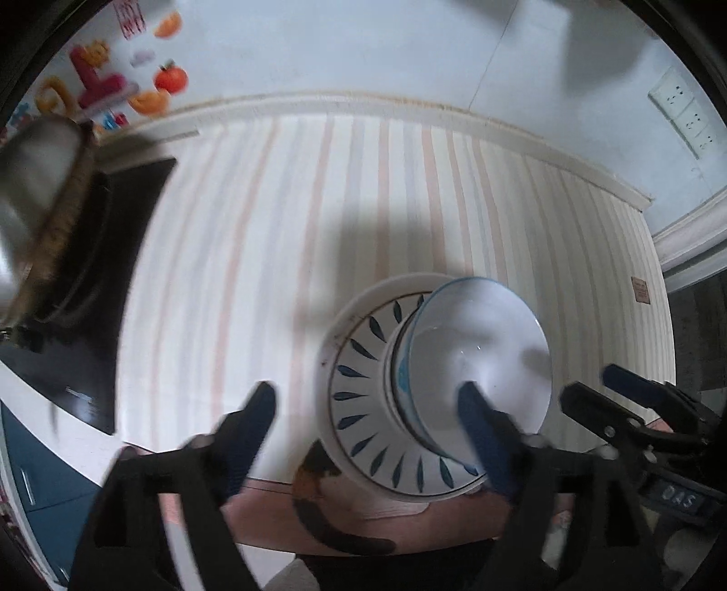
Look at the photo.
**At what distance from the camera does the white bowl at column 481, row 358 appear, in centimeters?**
Close to 18.4 centimeters.

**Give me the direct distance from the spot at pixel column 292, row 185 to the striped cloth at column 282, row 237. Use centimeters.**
That's roughly 7.3 centimeters.

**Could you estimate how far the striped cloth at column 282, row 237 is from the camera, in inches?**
It's about 11.5 inches away.

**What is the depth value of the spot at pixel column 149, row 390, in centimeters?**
About 23.6 centimeters from the camera.

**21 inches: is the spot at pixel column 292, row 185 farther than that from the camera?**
No.

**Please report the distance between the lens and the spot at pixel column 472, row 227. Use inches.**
I'd estimate 12.4 inches.

